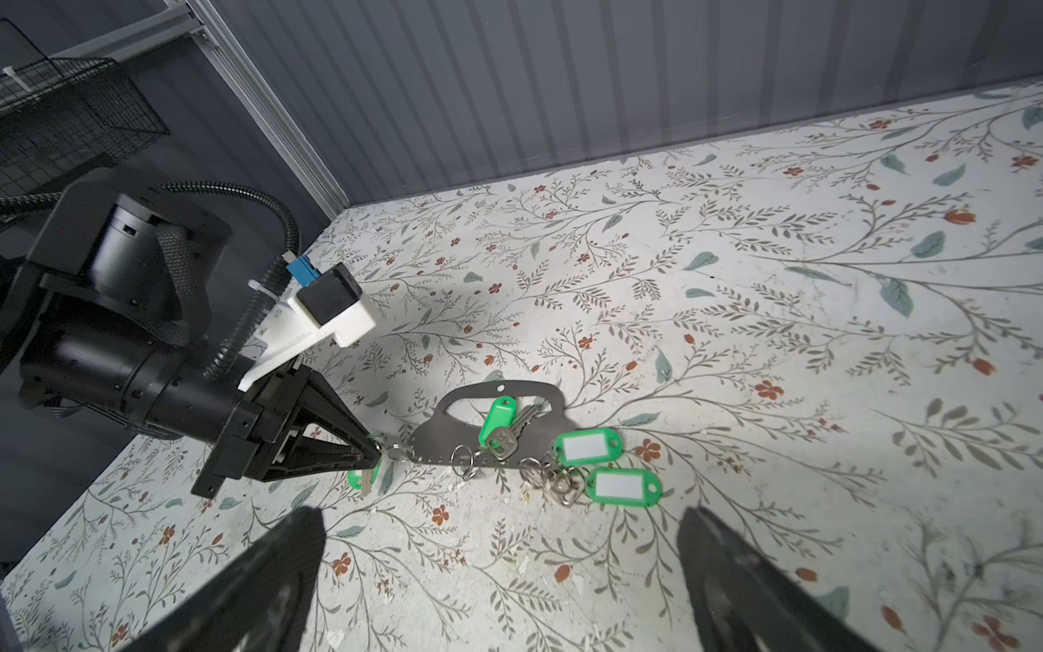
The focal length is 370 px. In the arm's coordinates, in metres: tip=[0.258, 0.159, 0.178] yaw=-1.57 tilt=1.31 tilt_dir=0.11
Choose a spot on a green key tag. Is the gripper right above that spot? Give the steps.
Green key tag: at (632, 487)
Spot straight below the gripper: (609, 638)
Offset right in the picture ≈ 0.031 m
Offset up in the picture ≈ 0.069 m
Picture right, in the arm's axes = (cos(yaw), sin(yaw)) = (cos(-1.57), sin(-1.57)) = (0.001, -1.000)
Picture up, in the arm's axes = (-sin(yaw), cos(yaw)) = (1.000, 0.001)
Move = offset right * picture right + offset up * picture up = 0.031 * (0.001, -1.000) + 0.069 * (1.000, 0.001) = (0.069, -0.031) m
Target = tip + move = (0.258, 0.159) + (0.069, -0.031) = (0.327, 0.128) m
Length of the move = sqrt(0.069^2 + (-0.031)^2) = 0.076 m
Lined up (within 0.02 m)? 0.076 >= 0.02, so no
